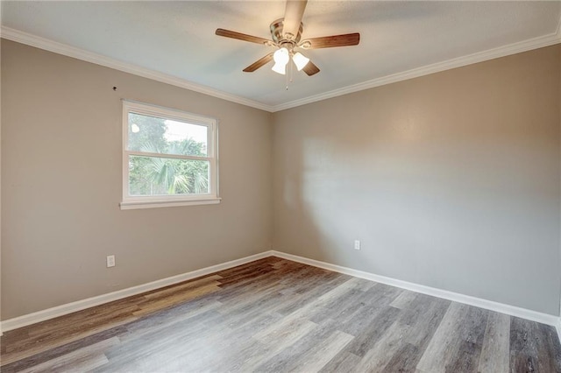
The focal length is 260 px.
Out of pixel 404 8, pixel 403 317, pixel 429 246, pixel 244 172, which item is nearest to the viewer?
pixel 404 8

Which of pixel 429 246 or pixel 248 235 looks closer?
pixel 429 246

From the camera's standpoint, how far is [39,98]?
7.82 feet

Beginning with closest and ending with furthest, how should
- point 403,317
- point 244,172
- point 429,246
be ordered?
point 403,317
point 429,246
point 244,172

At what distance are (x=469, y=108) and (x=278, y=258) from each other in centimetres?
331

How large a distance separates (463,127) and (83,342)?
400 centimetres

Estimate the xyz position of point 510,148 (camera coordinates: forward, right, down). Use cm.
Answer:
(252, 221, -37)

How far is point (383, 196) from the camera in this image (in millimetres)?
3320

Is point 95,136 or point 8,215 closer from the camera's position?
point 8,215

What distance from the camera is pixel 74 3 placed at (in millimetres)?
1916

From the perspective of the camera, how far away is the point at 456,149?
2.80 m

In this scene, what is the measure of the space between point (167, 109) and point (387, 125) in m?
2.73

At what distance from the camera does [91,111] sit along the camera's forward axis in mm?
2664

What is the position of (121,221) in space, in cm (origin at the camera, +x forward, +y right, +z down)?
(287, -174, 38)

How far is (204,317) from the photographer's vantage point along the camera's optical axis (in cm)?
247

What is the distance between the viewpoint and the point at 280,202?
4480 millimetres

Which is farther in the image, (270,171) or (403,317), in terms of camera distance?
(270,171)

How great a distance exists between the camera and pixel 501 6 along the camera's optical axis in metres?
1.93

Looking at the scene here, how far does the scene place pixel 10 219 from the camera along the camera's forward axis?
2.24m

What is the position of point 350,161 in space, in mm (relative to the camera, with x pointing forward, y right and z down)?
(3617, 961, -345)

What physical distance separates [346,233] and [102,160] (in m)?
3.06

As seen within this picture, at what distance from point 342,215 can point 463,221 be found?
4.62 ft

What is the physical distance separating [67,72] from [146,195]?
142 cm
